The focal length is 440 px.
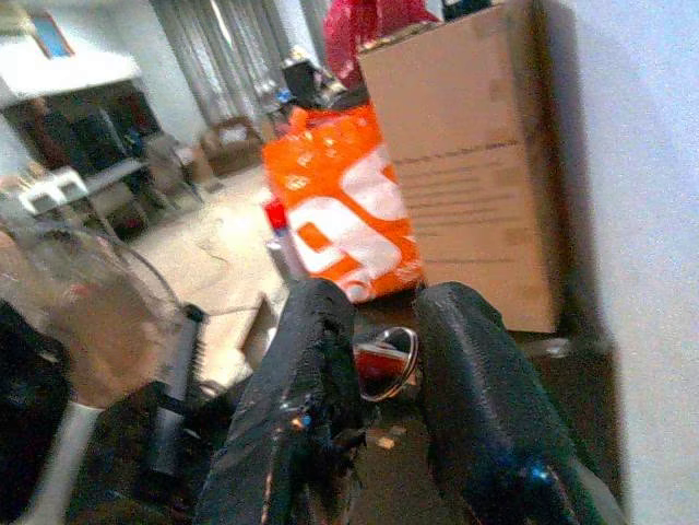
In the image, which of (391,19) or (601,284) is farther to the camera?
(391,19)

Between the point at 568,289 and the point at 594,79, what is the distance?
0.289 meters

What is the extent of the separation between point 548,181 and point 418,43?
0.232 meters

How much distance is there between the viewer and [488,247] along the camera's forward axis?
0.538 metres

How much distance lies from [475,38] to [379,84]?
12.2 centimetres

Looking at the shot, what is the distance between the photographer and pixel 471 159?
0.502m

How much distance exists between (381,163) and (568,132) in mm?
260

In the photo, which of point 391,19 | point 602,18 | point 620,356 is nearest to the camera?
point 602,18

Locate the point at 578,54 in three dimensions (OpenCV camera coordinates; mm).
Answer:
(231, -205, 437)

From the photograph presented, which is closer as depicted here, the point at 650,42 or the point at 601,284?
the point at 650,42

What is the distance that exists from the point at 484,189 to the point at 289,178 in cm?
34.4

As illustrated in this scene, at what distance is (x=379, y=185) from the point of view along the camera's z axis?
2.232ft

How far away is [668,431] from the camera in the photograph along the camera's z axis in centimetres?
42.1

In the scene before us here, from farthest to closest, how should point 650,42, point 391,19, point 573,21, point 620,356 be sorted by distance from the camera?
point 391,19 > point 620,356 > point 573,21 > point 650,42

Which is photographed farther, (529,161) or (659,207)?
(529,161)

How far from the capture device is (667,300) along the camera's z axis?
361mm

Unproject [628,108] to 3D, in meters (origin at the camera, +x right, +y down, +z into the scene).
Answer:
(0.229, -0.122, 0.356)

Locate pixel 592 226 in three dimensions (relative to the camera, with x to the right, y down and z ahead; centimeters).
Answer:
(28.2, -3.6, 50.5)

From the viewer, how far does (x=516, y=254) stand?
52.2 centimetres

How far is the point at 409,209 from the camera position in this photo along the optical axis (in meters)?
0.581

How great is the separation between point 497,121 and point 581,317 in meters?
0.275

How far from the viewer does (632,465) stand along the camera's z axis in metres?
0.549

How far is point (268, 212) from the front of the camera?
0.911 m
